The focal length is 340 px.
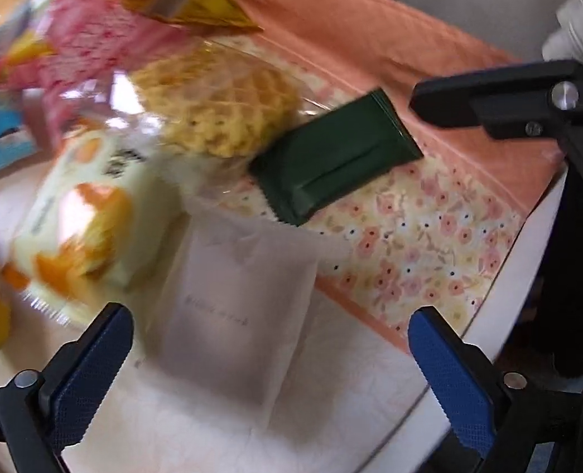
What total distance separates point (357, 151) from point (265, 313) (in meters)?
0.092

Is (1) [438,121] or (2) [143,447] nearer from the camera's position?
(1) [438,121]

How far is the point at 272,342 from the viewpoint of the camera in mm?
161

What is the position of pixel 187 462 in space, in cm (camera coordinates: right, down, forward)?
(-5.1, 11.8, 14.4)

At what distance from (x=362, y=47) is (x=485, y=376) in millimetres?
160

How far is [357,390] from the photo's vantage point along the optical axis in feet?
0.509

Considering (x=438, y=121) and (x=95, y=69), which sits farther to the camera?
(x=95, y=69)

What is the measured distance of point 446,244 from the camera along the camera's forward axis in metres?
0.172

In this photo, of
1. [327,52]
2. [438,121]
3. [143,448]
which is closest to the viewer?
[438,121]

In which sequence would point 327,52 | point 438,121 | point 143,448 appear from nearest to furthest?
1. point 438,121
2. point 143,448
3. point 327,52

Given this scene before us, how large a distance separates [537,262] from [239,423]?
16.8cm

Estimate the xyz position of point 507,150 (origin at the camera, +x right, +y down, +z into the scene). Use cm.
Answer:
(11.6, -4.4, 15.3)

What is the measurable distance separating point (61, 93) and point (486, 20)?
72.6 cm

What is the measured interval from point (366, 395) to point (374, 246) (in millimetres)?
76

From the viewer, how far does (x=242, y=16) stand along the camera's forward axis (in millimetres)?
187

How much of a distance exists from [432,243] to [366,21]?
120mm

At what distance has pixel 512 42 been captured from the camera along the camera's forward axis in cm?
50.6

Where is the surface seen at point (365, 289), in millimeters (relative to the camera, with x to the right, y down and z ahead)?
(37, 27, 167)

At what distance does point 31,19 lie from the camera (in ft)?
0.441

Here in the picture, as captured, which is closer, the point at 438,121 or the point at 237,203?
the point at 438,121

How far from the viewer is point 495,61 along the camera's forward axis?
124 mm

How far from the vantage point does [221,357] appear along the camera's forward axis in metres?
0.159

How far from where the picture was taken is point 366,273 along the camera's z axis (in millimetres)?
169
